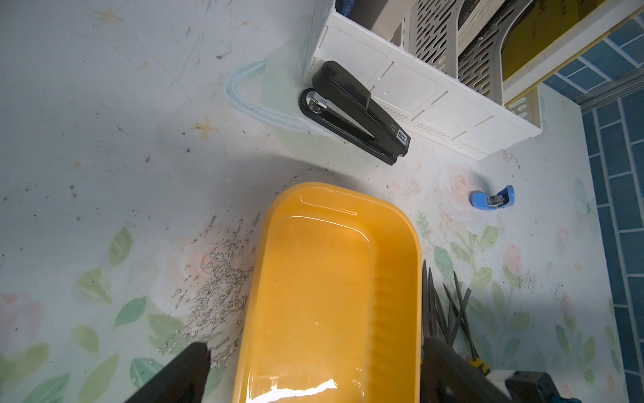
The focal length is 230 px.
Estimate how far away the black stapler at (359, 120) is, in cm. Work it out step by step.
Real span ~ 14.7 cm
Edges: (312, 81), (402, 156)
Span in pixels = sqrt((402 - 312)**2 + (156 - 81)**2) = 117 px
Depth = focal length * real span / span in pixels = 230 * 14.7 / 117 = 28.9 cm
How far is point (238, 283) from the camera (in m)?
0.229
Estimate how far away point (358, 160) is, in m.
0.307
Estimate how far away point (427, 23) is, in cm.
34.1
